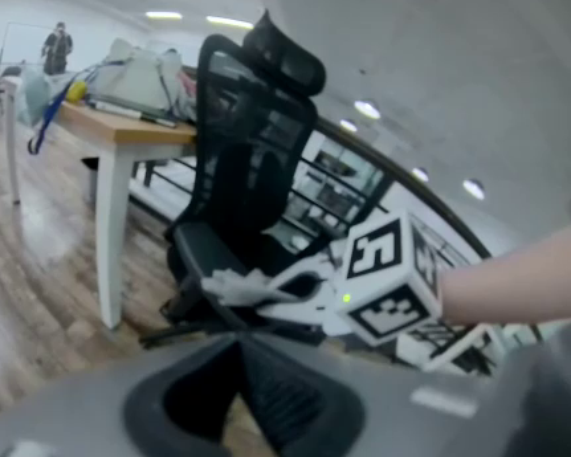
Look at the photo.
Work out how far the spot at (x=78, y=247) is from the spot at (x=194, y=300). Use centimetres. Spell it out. ninety-two centimetres
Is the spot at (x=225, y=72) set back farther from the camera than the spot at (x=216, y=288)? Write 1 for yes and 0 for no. 1
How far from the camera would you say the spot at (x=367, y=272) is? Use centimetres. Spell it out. fifteen centimetres
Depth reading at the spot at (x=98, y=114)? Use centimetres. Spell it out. twenty-five centimetres
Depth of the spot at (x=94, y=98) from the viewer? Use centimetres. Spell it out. twenty-six centimetres
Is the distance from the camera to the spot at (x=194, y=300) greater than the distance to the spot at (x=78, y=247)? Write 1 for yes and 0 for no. 0
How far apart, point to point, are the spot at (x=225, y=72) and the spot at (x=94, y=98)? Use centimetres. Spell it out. thirty-two centimetres
